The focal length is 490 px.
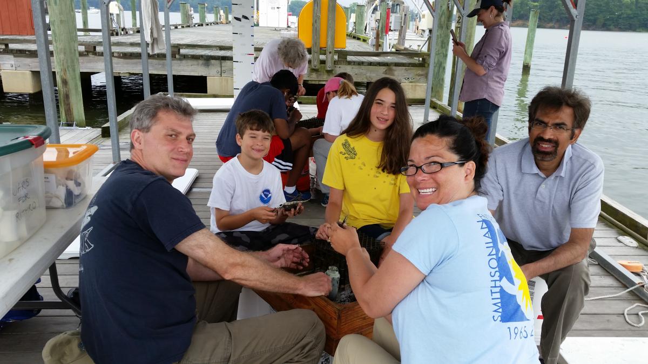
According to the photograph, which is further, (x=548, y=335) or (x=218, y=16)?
(x=218, y=16)

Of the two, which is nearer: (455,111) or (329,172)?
(329,172)

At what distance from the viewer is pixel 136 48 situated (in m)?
9.95

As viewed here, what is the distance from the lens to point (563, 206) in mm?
2316

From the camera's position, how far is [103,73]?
17.1 metres

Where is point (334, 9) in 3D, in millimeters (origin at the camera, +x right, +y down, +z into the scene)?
(184, -3020, 8570)

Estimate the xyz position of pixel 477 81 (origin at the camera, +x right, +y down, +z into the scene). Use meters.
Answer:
(1.30, -0.85, 4.15)

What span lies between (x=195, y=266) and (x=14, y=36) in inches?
460

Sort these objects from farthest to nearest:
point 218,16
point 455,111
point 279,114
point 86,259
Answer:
point 218,16 → point 455,111 → point 279,114 → point 86,259

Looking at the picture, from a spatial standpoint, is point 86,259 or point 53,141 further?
point 53,141

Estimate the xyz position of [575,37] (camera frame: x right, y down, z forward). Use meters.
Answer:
(1.62, -0.93, 3.16)

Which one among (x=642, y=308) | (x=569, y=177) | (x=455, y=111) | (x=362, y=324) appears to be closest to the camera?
(x=362, y=324)

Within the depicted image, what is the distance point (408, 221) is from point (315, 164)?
2245 millimetres

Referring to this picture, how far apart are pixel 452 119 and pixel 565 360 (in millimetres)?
1482

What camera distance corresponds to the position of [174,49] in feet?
32.1

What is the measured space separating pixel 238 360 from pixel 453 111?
4.30 metres

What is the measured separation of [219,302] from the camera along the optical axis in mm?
2078

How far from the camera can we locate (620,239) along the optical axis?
12.8 ft

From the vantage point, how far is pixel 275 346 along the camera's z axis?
1673mm

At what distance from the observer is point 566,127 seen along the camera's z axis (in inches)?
87.2

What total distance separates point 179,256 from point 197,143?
4.66 m

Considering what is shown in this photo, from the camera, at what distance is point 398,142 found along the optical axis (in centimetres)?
256

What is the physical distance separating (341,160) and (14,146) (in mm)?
1554
